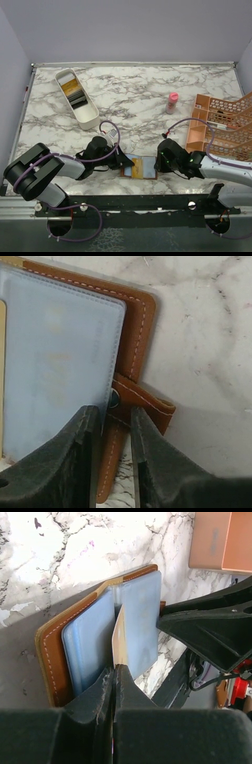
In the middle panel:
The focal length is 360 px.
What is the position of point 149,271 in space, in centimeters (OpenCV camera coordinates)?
(0.9, -4.2, 13.7)

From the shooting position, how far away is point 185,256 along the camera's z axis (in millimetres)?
131

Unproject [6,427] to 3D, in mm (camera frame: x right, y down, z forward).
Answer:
(-57, 22, 174)

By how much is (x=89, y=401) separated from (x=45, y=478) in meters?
0.078

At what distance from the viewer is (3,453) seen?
0.595ft

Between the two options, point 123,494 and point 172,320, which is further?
point 123,494

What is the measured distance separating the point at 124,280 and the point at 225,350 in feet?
0.157

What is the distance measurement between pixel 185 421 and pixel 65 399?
5.2cm

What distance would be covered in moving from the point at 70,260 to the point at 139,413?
68mm

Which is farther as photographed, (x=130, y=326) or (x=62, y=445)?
(x=130, y=326)

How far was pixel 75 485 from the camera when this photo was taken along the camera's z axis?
88 mm

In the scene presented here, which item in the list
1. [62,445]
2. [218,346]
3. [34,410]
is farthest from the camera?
[34,410]

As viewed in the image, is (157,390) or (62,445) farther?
(157,390)

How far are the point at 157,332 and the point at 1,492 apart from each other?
93 mm

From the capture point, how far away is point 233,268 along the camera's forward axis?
0.417 ft

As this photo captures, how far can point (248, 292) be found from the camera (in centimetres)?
12.8

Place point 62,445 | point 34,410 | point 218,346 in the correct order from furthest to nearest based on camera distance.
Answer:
1. point 34,410
2. point 218,346
3. point 62,445

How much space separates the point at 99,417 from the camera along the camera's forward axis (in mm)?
153

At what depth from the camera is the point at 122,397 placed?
15.3 cm

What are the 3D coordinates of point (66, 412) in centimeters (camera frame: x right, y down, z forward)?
(-2.6, 1.3, 16.0)

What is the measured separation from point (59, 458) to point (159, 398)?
0.234ft

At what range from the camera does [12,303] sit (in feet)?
0.490

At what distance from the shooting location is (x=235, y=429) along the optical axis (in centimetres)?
14.8
